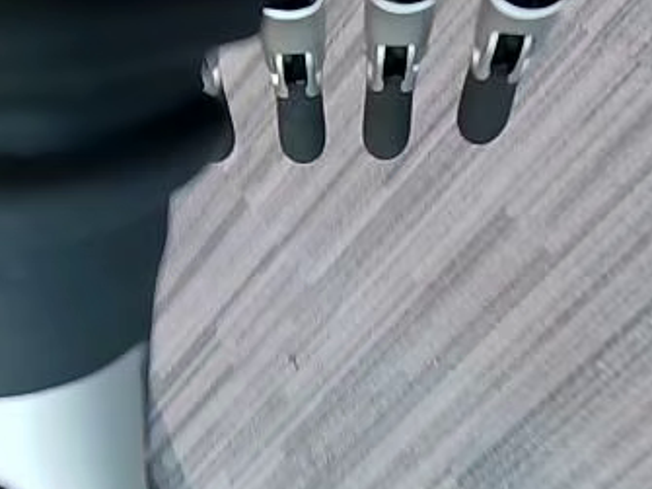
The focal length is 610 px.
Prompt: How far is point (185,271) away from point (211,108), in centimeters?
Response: I'd say 93.0 cm.

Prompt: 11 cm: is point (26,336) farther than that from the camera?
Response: no

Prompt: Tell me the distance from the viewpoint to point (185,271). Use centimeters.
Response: I'd say 97.1 cm.

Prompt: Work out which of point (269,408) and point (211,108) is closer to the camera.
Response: Point (211,108), it seems.

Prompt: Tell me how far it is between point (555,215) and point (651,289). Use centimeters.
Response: Straight line: 11.7 cm.

